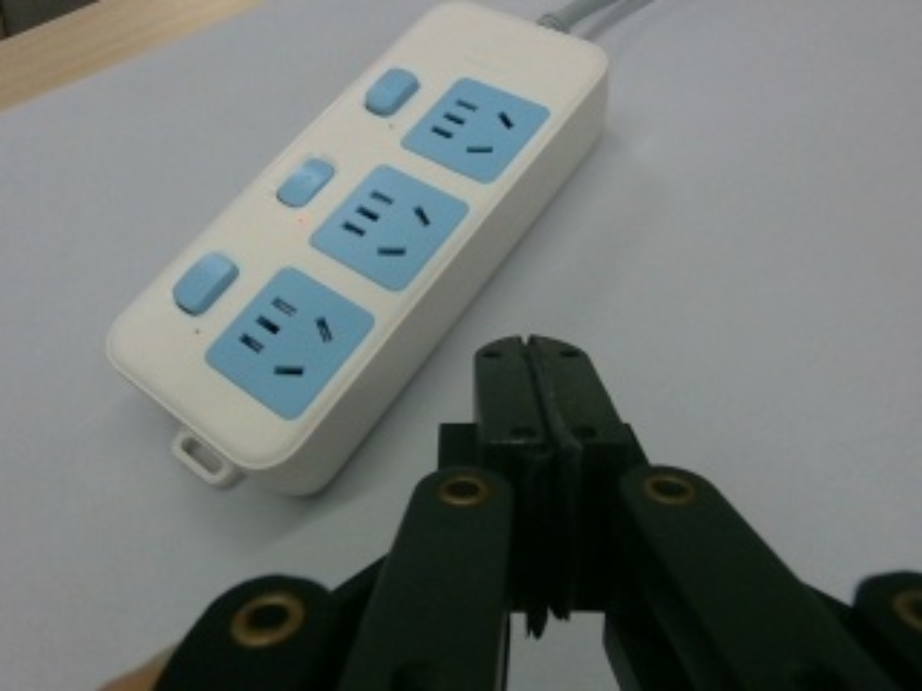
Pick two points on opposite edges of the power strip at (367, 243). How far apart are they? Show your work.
Physical size: about 17.6 cm
Edges: (173, 453), (562, 35)
Size in the image = sqrt((562 - 173)^2 + (453 - 35)^2) = 571 px
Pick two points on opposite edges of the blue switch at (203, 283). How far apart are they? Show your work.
Physical size: about 1.8 cm
Edges: (180, 307), (227, 260)
Size in the image = sqrt((227 - 180)^2 + (307 - 260)^2) = 66 px
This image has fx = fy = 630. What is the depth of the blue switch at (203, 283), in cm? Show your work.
Distance from the camera = focal length * physical size / size in the image = 630 * 1.8 / 66 = 17.2 cm
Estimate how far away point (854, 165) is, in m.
0.203
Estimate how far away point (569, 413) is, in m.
0.086
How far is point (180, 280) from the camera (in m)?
0.173
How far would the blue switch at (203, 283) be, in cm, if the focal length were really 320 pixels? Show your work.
Distance from the camera = focal length * physical size / size in the image = 320 * 1.8 / 66 = 8.7 cm
